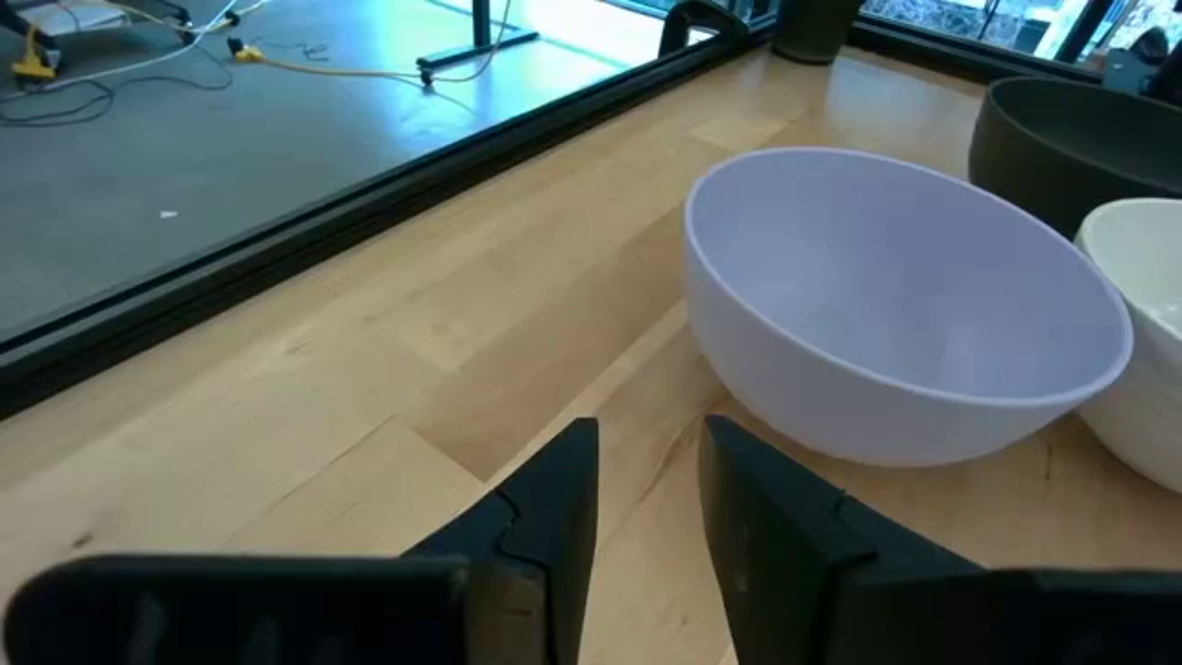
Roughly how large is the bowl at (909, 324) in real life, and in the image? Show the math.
True span ~ 13.7 cm
Edges: (688, 278), (1129, 352)
Span in pixels = sqrt((1129 - 688)**2 + (352 - 278)**2) = 447 px
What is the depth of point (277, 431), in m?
0.220
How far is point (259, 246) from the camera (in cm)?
27.2
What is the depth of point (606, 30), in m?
3.353
